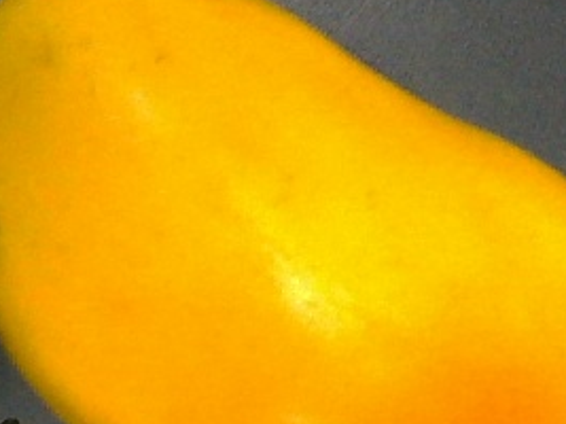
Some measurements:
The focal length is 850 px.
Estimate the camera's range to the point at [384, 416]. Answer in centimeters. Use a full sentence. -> From where the picture was taken, the point at [384, 416] is about 8.6 centimeters away.
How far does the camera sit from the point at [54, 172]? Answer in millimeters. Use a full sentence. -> From the viewpoint of this photo, the point at [54, 172] is 83 millimeters away.
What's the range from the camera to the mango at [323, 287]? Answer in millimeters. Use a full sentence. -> The distance between the lens and the mango at [323, 287] is 82 millimeters.
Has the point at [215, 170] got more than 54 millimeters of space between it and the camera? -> yes
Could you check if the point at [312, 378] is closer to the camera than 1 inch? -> no
